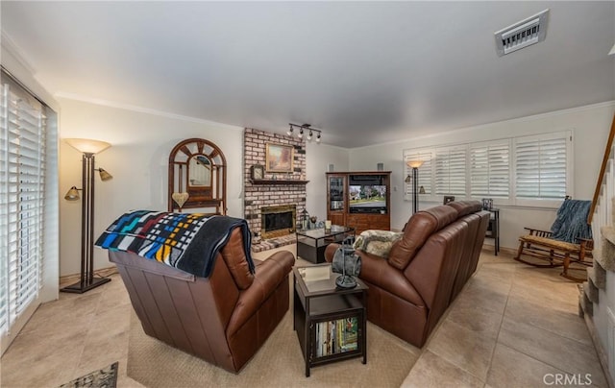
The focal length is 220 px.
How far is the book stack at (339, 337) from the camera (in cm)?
146.0
